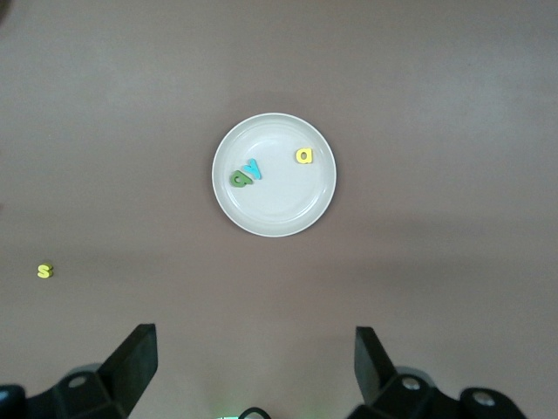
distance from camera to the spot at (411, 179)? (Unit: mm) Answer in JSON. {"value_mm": 565}
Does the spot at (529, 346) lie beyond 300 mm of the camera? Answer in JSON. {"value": true}
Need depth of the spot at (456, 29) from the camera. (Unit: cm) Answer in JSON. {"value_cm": 51.6}
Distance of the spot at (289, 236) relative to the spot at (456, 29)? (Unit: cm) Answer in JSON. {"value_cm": 41.8}
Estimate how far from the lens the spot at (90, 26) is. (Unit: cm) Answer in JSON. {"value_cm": 51.2}
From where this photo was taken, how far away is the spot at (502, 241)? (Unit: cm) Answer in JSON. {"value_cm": 58.8}
